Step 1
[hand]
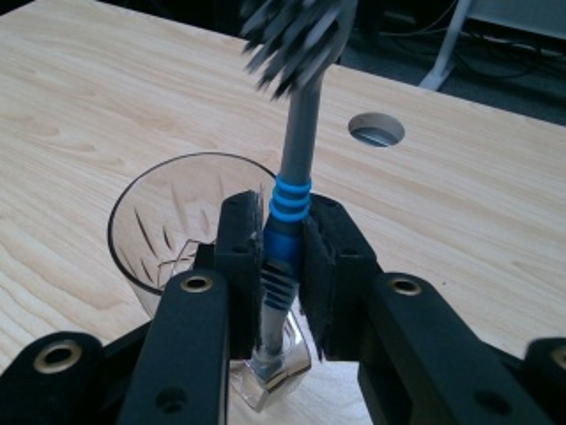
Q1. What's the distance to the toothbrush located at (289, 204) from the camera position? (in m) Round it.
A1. Approx. 0.09 m

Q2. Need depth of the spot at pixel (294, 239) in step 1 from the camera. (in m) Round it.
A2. Approx. 0.10 m

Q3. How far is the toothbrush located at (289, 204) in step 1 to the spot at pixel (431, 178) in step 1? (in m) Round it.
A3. Approx. 0.26 m

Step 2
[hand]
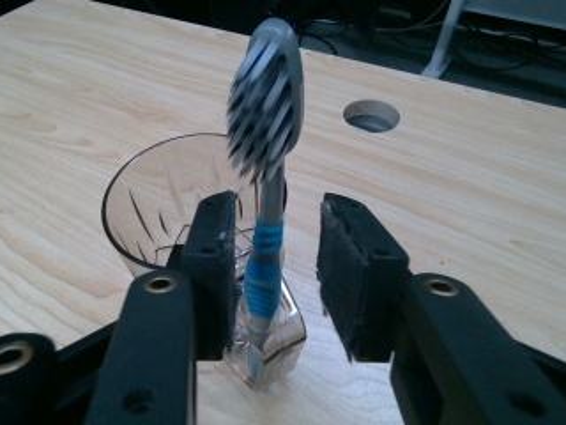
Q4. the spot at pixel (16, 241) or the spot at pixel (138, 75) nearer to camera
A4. The spot at pixel (16, 241)

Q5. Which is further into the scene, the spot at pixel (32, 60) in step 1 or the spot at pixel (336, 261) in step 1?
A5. The spot at pixel (32, 60) in step 1

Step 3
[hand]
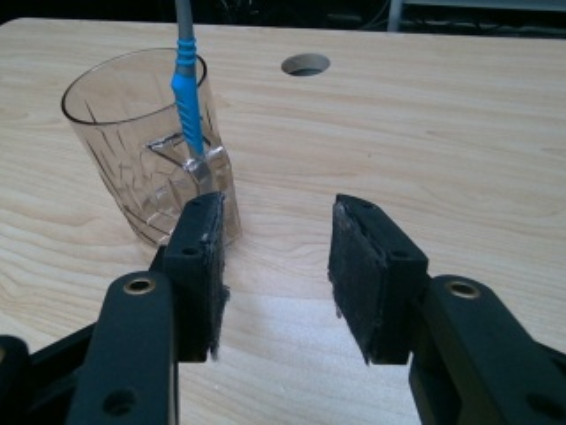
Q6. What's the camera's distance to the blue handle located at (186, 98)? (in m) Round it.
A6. Approx. 0.16 m

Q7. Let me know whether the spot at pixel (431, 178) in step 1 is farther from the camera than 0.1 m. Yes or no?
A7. Yes

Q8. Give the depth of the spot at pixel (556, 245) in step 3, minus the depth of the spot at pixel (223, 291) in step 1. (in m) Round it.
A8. 0.16 m

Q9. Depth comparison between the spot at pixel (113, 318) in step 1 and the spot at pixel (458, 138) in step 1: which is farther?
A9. The spot at pixel (458, 138) in step 1

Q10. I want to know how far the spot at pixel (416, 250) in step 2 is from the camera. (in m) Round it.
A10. Approx. 0.26 m

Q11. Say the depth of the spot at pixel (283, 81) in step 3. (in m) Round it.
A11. Approx. 0.38 m

